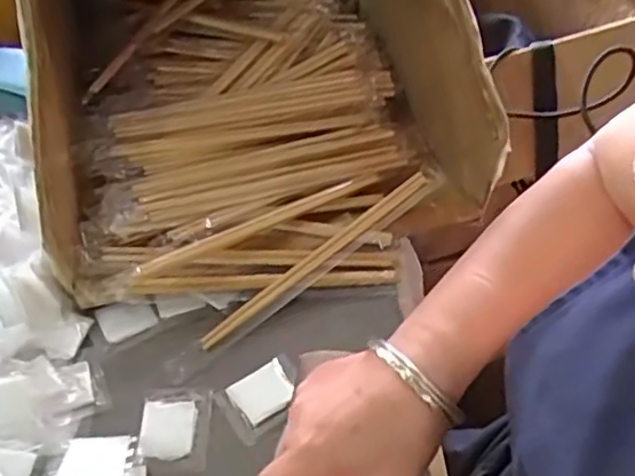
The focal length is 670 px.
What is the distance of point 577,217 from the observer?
393 mm

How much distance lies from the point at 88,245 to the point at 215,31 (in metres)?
0.267

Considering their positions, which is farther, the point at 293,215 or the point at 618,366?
the point at 293,215

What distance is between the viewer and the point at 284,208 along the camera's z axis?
563 millimetres

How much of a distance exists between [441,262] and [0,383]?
0.631m

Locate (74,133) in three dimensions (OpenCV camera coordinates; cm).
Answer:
(-20.7, -8.9, 57.2)

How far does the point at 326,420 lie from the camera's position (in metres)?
0.349

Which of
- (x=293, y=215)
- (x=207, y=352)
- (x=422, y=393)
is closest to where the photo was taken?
(x=422, y=393)

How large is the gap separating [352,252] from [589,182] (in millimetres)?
206

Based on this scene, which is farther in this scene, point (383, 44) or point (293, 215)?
point (383, 44)

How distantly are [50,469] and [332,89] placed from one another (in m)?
0.395

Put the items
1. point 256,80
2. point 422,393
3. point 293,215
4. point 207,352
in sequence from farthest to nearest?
point 256,80 → point 293,215 → point 207,352 → point 422,393

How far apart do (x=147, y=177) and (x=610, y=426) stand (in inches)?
16.61

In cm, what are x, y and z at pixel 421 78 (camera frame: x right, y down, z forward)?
(10.1, -15.5, 65.4)

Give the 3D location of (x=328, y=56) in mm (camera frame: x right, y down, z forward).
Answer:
(11, -174, 647)

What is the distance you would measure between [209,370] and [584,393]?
0.300m

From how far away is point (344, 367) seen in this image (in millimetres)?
384

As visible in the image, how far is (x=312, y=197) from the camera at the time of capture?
1.887 ft

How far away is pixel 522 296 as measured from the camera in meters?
0.381

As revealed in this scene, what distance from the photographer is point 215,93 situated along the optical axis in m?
0.631

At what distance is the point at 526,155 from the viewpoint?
2.319 ft

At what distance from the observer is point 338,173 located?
588 millimetres
